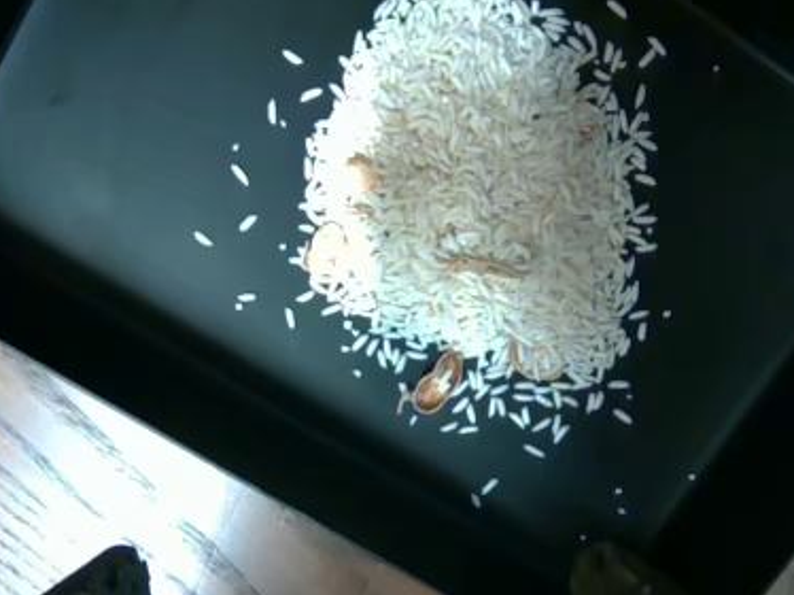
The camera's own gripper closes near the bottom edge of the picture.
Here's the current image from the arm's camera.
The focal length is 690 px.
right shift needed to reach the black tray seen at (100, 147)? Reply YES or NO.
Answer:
NO
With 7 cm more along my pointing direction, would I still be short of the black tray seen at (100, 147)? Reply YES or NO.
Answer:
YES
